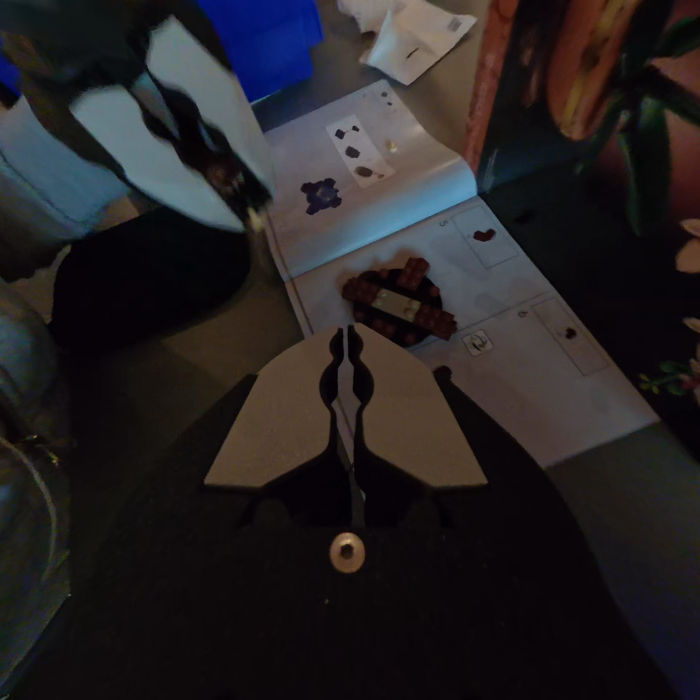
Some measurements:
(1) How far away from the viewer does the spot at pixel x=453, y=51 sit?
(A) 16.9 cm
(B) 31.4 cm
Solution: B
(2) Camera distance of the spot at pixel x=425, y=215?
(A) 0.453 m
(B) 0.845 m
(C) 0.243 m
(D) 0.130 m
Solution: C
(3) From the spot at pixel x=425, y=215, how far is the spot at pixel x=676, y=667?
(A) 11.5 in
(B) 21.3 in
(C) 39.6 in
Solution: A
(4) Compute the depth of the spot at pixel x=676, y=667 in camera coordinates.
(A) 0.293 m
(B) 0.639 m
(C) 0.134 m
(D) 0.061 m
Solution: C
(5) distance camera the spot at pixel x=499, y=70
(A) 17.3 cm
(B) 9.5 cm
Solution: A
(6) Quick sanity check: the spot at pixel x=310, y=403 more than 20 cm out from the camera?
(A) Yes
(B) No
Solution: B
